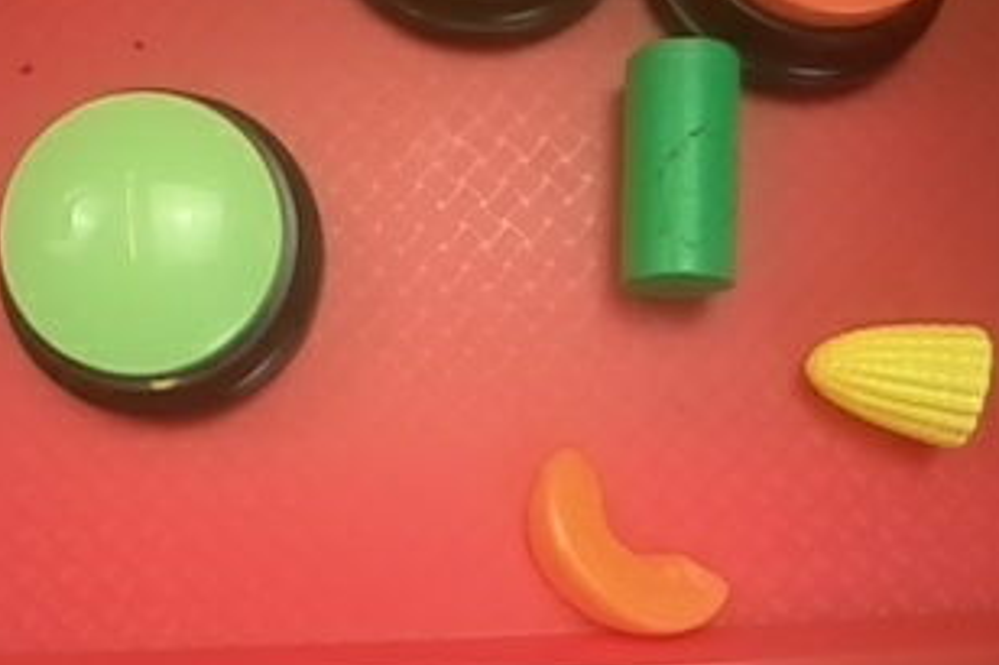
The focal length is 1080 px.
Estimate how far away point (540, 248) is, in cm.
29.5
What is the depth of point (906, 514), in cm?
29.3
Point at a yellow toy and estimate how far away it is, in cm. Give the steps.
Position in the image: (906, 377)
Edge pixels: (809, 386), (990, 386)
Span in pixels = 990 − 809 = 181 px
Actual span ≈ 4.4 cm
Depth = focal length × actual span / span in pixels = 1080 × 4.4 / 181 = 26.3 cm
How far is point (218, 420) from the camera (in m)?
0.293
